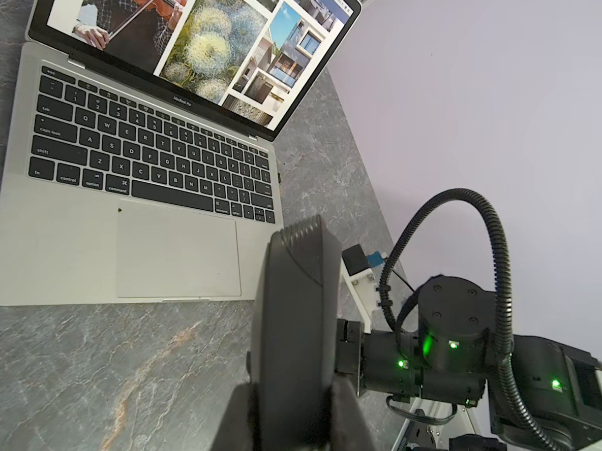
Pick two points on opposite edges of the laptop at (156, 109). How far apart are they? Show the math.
Actual span ≈ 30.6 cm
Endpoints: (15, 88), (282, 129)
Span in the image = √((282 − 15)² + (129 − 88)²) = 270 px
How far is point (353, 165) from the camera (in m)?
0.716
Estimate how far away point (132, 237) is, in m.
0.318
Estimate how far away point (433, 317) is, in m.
0.252
